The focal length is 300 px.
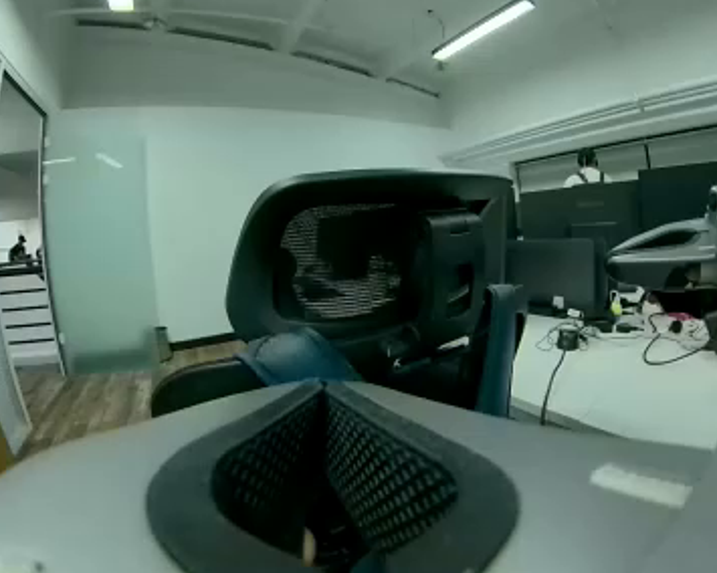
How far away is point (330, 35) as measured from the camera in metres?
2.755

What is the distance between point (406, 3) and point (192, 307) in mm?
3743

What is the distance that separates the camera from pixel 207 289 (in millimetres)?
2746

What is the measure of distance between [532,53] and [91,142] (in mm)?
4798

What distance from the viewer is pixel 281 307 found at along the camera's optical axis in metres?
0.277

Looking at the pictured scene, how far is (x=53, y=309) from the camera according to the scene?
1.901 m

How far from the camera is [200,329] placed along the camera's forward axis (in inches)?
109.07

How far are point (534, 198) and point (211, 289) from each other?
272.5 cm

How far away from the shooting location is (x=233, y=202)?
2.734m

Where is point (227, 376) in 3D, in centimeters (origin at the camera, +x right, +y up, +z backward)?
(-10.6, -7.7, -23.6)

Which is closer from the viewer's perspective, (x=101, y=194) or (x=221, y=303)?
(x=101, y=194)

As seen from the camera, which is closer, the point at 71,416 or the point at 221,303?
the point at 71,416

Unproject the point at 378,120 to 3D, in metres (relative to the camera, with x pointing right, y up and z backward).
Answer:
(0.301, 2.108, -3.532)

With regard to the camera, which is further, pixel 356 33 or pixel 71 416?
pixel 356 33

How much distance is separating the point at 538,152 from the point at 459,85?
4.871 feet

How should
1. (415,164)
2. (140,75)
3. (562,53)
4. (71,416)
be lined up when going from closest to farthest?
(71,416), (140,75), (562,53), (415,164)

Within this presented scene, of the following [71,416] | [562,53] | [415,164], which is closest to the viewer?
[71,416]

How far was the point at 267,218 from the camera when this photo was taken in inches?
9.06

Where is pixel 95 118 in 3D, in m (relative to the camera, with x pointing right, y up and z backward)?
(-2.335, 1.454, -1.855)

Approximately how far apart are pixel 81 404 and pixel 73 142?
2201 millimetres

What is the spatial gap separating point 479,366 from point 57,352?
319.1 cm

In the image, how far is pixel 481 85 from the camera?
3489mm

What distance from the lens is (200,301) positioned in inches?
107.45
